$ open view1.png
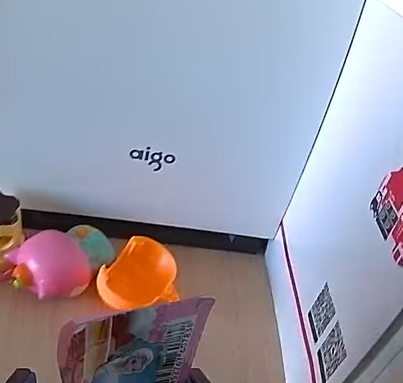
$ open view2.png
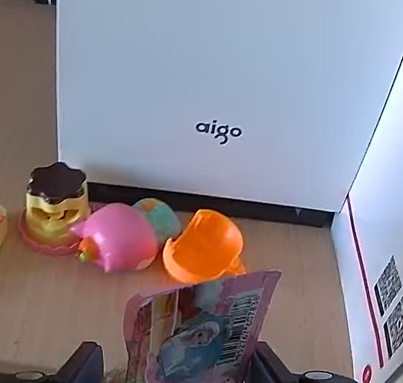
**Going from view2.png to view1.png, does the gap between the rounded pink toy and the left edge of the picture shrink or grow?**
shrink

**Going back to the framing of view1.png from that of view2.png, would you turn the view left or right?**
right

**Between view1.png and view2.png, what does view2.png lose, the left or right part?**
right

